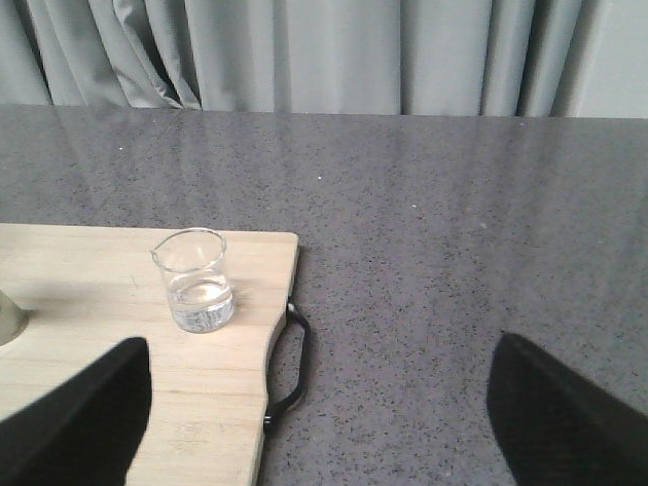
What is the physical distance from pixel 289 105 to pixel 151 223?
12.87 inches

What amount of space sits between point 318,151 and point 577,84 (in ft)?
1.201

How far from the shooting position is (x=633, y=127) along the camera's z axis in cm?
66.1

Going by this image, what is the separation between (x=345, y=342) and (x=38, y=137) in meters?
0.538

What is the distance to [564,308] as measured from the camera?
395 millimetres

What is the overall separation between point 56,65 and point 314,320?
1.947 feet

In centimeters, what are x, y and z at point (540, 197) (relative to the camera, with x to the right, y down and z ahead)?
(22.7, -4.8, 52.8)

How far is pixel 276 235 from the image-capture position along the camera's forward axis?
17.76 inches

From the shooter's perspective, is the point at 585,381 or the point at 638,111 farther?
the point at 638,111

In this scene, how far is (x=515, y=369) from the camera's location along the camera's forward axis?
0.341 feet

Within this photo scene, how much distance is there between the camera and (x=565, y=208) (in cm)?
51.1

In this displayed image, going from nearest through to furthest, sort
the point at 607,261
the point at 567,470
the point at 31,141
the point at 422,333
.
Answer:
the point at 567,470 → the point at 422,333 → the point at 607,261 → the point at 31,141

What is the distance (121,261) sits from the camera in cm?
42.7

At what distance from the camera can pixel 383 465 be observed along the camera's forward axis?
0.966 ft

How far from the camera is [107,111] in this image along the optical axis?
738mm

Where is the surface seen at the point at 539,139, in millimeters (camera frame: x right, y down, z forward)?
(275, -132, 641)

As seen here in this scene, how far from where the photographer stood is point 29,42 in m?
0.727

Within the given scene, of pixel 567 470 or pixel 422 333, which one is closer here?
pixel 567 470

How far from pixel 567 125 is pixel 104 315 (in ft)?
1.989

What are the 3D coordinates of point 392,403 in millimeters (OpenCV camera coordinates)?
(44, 104, 329)

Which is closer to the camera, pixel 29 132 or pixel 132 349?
pixel 132 349

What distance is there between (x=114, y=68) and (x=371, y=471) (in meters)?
0.668

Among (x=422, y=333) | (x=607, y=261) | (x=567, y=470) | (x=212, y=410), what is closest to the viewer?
(x=567, y=470)
